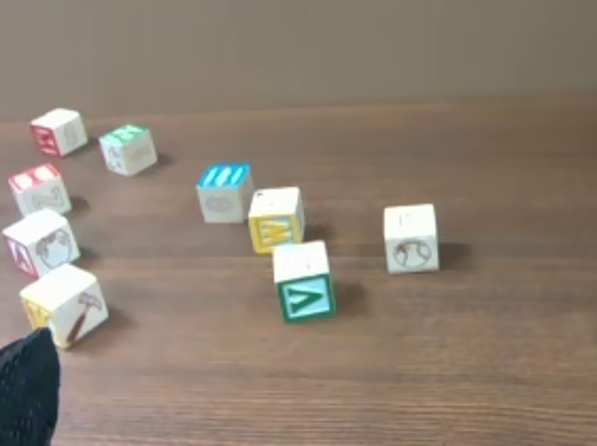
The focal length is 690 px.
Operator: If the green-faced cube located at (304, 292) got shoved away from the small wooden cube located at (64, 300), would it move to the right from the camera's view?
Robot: yes
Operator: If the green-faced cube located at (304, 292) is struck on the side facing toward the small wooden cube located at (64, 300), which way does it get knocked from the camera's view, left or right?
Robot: right
